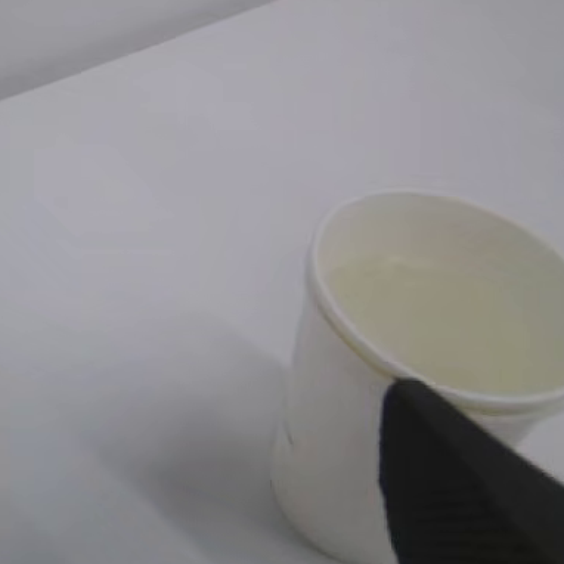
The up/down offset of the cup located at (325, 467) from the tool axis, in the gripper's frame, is 5 centimeters down.
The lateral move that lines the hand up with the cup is 4 centimeters to the right.
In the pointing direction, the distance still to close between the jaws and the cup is 6 centimeters.
